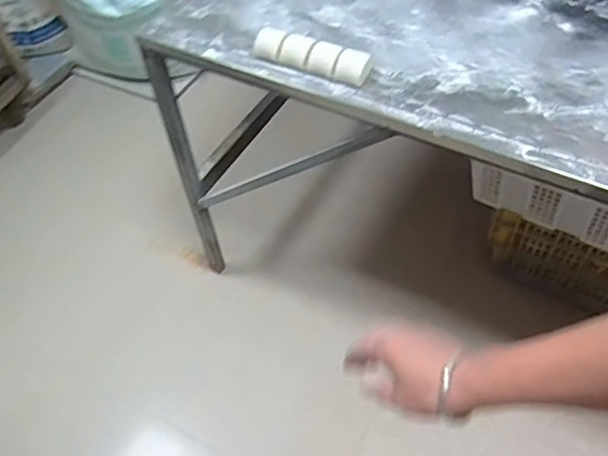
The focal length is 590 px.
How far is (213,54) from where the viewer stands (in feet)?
3.193

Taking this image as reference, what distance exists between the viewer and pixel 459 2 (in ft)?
3.379

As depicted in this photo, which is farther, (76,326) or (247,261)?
(76,326)

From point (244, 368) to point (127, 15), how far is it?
3.623 ft

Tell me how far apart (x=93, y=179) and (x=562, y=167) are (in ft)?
6.118

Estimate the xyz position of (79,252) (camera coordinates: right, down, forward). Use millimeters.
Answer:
(-860, 92, 2250)

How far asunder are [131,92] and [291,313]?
1.106 metres

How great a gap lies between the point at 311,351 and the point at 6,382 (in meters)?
1.300

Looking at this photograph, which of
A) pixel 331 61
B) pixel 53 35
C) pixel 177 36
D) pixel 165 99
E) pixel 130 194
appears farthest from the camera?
pixel 130 194

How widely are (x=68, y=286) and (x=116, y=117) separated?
66.8 centimetres

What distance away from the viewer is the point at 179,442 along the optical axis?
4.447 feet

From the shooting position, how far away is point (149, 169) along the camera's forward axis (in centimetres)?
234.1

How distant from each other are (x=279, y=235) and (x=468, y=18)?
0.811 metres

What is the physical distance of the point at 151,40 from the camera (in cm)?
100.8

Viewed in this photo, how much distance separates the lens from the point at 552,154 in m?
0.793

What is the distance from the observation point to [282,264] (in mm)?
1641

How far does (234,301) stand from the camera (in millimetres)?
1610

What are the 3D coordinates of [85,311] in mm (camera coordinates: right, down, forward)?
(-837, 319, 2255)

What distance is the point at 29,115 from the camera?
2073 millimetres

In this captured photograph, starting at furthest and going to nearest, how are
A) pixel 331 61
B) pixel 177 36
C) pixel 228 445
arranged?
1. pixel 228 445
2. pixel 177 36
3. pixel 331 61

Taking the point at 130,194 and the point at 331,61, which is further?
the point at 130,194

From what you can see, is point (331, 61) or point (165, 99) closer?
point (331, 61)

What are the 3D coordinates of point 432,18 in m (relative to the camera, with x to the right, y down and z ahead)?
(0.219, -0.357, 1.002)
